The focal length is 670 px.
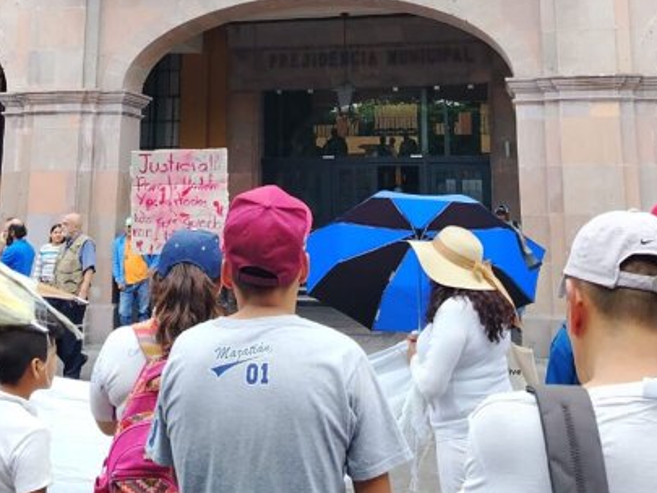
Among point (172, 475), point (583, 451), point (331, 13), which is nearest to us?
point (583, 451)

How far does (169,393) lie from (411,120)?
15069mm

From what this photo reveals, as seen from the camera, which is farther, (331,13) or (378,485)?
(331,13)

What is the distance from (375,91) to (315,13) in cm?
252

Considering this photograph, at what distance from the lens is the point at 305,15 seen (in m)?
15.1

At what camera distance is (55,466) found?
3.96 meters

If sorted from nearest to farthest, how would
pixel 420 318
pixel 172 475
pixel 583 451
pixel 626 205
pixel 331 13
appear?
pixel 583 451
pixel 172 475
pixel 420 318
pixel 626 205
pixel 331 13

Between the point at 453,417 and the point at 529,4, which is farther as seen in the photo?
the point at 529,4

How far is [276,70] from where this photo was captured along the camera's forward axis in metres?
16.3

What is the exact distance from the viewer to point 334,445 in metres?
1.83

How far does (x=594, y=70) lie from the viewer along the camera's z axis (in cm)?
1088

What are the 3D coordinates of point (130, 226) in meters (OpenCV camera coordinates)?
(-2.78, -0.29, 9.44)

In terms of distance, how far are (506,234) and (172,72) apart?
14.5m

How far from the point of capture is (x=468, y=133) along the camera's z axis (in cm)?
1625

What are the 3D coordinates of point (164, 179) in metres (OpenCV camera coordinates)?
(-2.07, -0.85, 8.47)

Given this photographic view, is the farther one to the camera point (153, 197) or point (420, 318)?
point (153, 197)

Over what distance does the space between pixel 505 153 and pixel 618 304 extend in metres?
14.6

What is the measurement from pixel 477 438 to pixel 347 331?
11.5 metres

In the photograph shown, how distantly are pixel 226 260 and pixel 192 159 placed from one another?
22.1ft

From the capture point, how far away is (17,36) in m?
12.4

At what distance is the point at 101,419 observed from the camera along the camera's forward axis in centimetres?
280

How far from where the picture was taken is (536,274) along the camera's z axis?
451 centimetres

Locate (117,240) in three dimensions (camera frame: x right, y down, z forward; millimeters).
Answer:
(-3432, -92, 10917)
